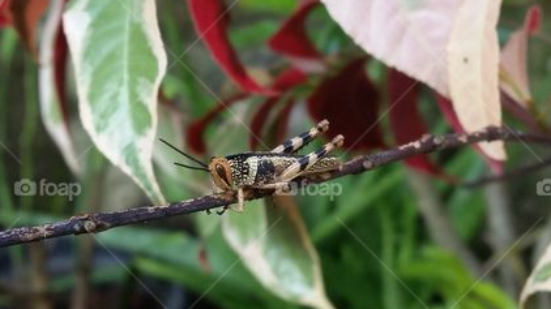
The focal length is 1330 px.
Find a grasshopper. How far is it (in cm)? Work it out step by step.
Position in the image: (268, 164)
Edges: (175, 164), (344, 144)
Span in pixels = √((344 - 175)² + (164 - 144)²) = 170 px
Actual span ≈ 3.8 cm
Depth = focal length × actual span / span in pixels = 1330 × 3.8 / 170 = 29.7 cm
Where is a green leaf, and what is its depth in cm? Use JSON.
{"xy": [120, 41], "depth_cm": 37.8}
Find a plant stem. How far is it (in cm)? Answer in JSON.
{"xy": [223, 198], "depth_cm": 28.6}
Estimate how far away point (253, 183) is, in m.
0.296
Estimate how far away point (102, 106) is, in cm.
36.7
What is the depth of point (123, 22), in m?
0.381
